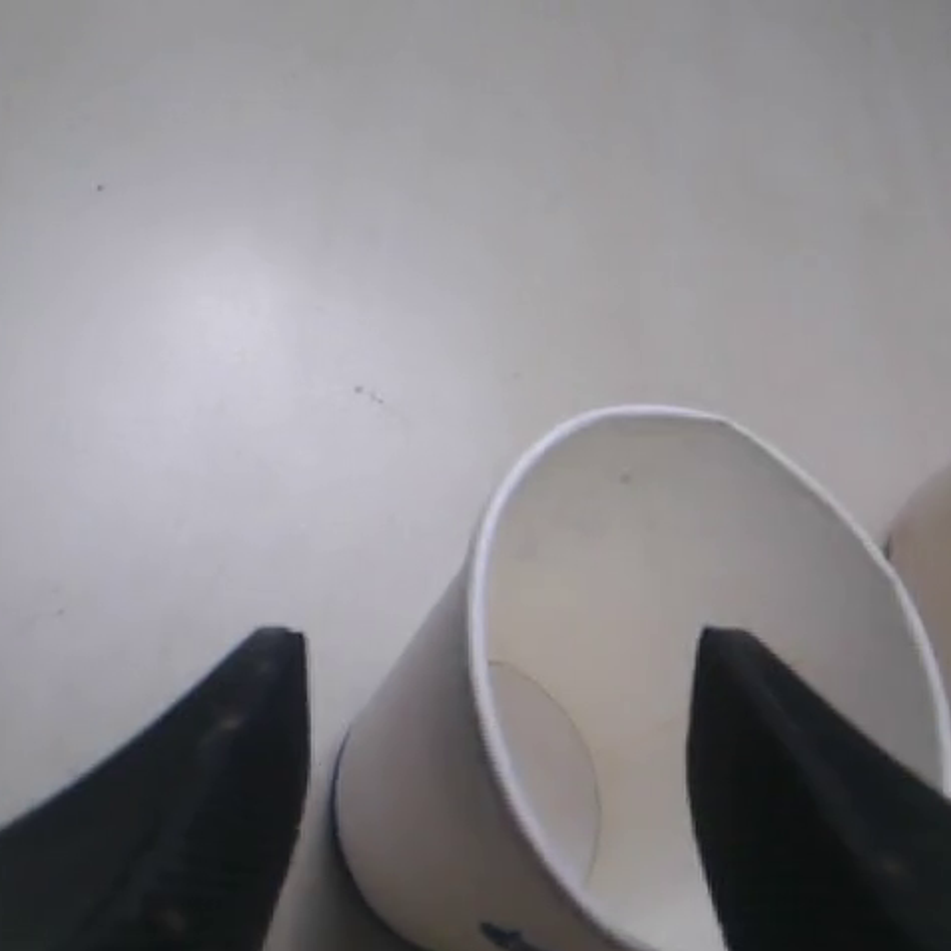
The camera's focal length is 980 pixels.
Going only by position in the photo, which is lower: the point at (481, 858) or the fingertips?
the point at (481, 858)
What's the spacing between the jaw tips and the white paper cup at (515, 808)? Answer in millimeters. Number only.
20
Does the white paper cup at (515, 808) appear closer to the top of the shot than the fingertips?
no
